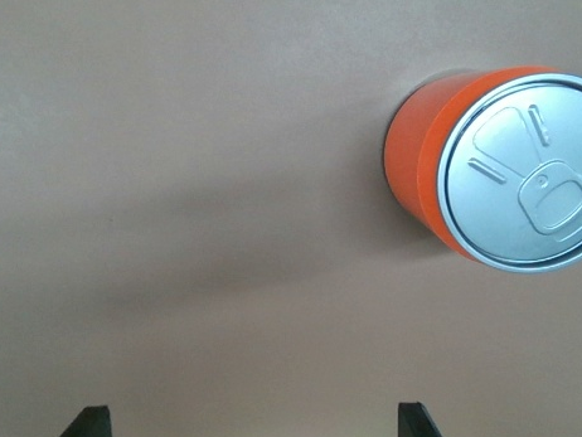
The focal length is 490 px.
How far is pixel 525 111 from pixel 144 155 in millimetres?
425

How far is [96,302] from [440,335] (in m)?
0.47

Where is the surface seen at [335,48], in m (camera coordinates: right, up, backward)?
(0.052, 0.197, -0.570)

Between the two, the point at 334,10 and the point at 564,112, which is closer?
the point at 564,112

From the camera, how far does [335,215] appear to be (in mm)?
618

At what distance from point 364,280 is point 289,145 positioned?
0.658 feet

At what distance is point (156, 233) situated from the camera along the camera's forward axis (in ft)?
2.05

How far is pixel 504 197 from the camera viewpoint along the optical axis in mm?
400

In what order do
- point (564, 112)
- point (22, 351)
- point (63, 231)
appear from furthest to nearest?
point (22, 351)
point (63, 231)
point (564, 112)

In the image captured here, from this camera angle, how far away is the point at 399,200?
58.1 cm

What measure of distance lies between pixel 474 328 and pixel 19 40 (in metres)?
0.67

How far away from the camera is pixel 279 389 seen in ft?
2.23

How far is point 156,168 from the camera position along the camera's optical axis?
0.61 m

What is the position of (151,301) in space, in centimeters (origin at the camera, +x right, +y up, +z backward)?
(-18.7, -11.2, -64.9)

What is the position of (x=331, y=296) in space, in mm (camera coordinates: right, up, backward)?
(54, -104, -644)

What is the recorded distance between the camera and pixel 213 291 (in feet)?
2.11

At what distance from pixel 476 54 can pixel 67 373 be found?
0.68m

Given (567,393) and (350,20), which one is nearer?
(350,20)

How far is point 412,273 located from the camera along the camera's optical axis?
0.64 metres

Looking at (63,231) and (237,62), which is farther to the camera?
(63,231)

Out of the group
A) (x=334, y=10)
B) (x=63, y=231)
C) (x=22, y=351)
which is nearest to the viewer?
(x=334, y=10)

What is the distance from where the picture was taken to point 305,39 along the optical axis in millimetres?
568

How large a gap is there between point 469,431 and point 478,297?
0.21 meters
